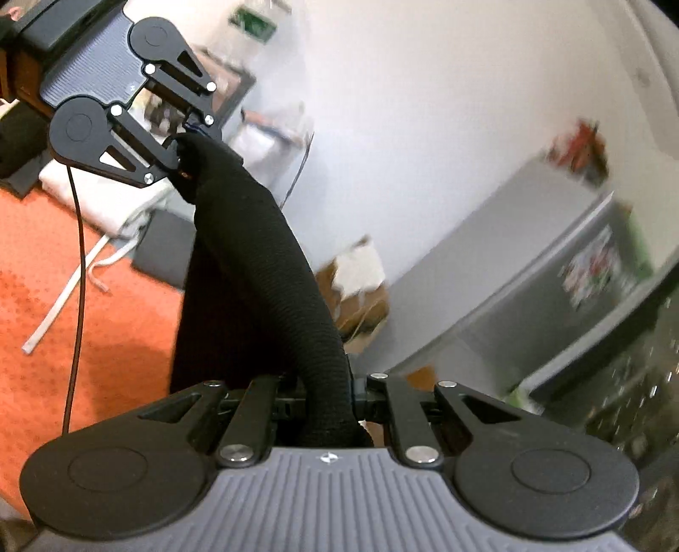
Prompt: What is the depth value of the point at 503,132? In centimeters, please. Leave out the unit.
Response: 106.7

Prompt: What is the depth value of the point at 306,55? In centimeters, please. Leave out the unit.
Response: 96.3

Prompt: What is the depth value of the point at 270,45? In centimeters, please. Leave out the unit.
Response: 93.5

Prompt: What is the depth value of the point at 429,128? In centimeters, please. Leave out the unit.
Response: 110.3

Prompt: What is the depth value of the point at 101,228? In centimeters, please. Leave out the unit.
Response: 54.0

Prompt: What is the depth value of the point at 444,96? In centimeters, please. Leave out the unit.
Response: 101.5

